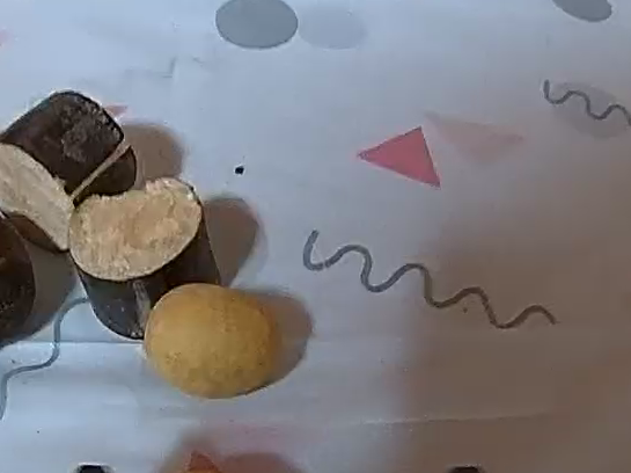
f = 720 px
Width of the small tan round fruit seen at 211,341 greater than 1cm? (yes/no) Yes.
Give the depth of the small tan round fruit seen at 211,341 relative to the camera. The small tan round fruit seen at 211,341 lies at roughly 14.6cm from the camera.
